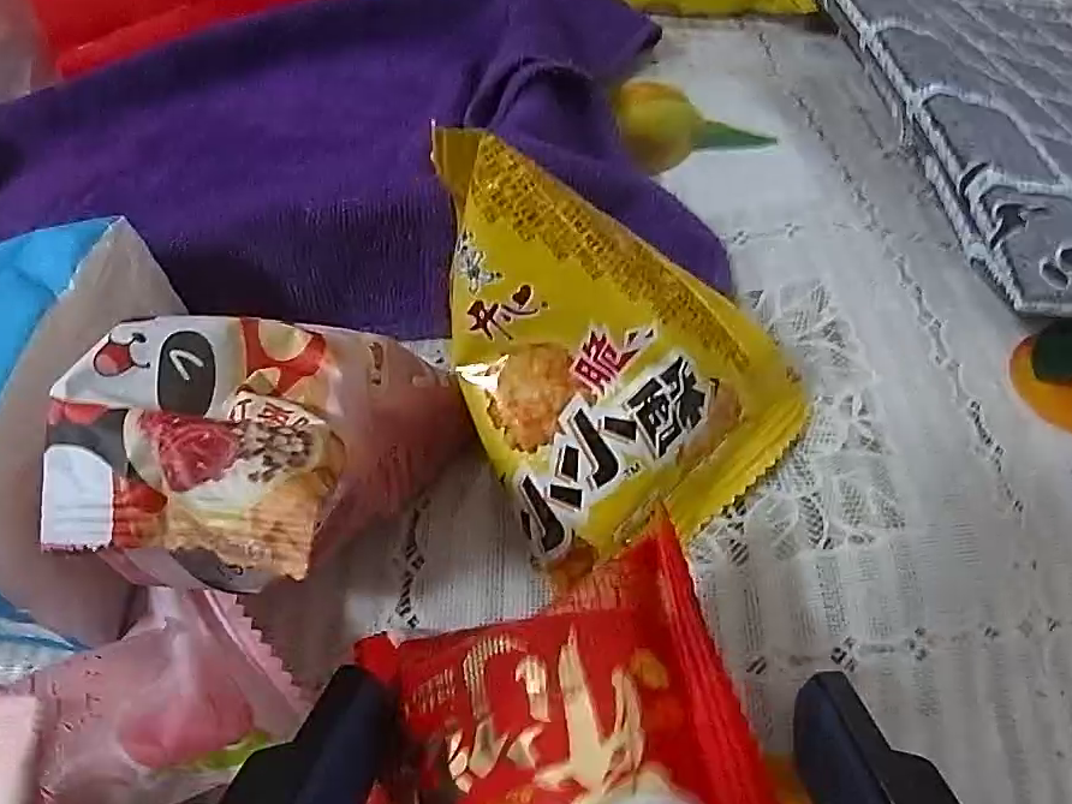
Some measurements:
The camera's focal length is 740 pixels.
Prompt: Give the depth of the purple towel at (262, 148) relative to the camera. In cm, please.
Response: about 24.8 cm

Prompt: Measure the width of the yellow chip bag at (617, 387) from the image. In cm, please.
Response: about 4.5 cm

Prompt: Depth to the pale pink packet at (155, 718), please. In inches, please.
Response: about 4.0 in

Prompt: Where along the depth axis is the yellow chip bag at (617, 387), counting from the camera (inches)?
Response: about 4.8 in

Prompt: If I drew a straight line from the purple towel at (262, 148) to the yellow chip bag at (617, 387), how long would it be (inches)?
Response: about 8.5 in

